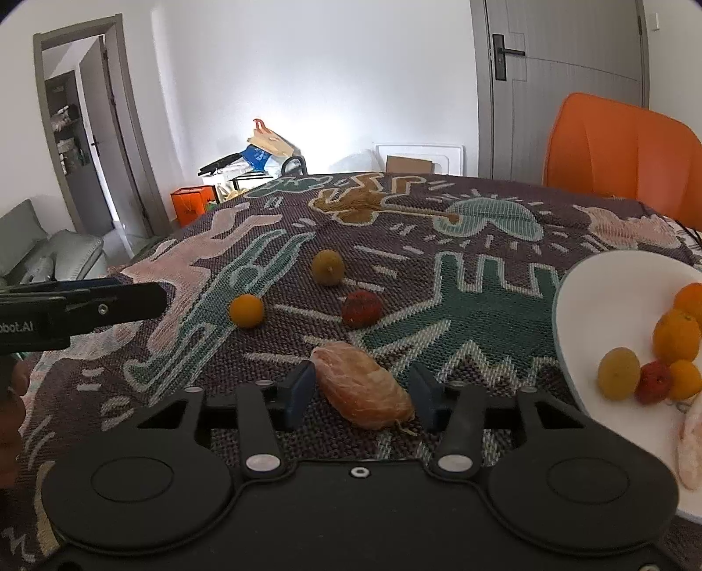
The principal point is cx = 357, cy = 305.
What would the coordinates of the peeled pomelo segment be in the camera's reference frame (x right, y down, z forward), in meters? 0.002, 0.047, 0.158
